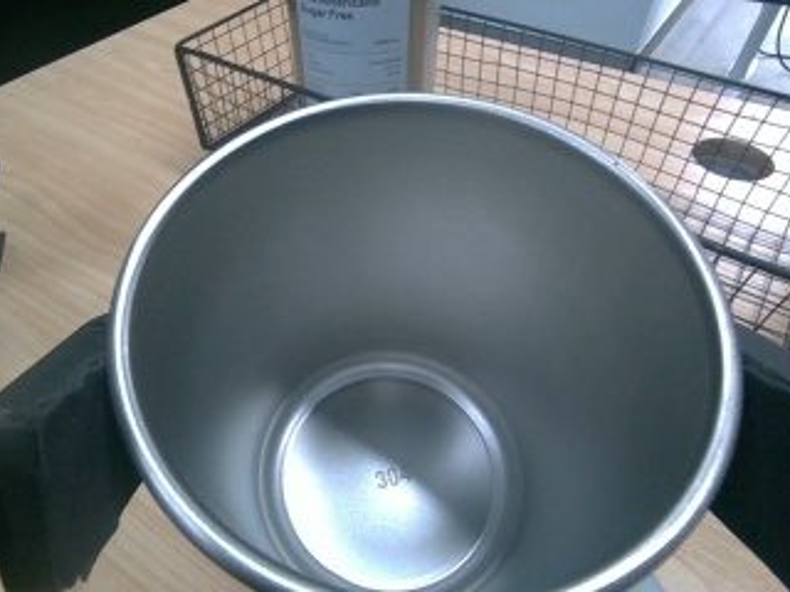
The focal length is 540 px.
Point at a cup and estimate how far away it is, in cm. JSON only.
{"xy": [428, 356], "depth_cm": 12.1}
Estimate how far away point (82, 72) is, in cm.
49.0
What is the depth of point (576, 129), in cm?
39.1
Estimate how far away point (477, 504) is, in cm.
10.4
